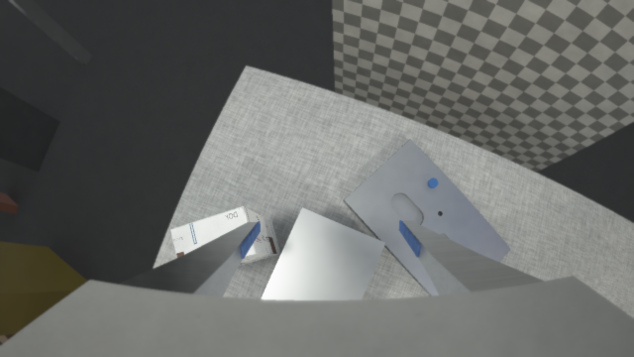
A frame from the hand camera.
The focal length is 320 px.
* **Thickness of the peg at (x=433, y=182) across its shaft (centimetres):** 1.0
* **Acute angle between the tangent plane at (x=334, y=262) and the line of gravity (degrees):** 90
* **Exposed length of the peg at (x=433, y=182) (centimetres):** 0.6
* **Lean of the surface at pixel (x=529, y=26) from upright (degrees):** 0
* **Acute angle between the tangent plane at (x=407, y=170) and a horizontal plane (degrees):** 0
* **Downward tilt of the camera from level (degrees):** 76
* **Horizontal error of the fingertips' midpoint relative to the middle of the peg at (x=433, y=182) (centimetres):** 11.4
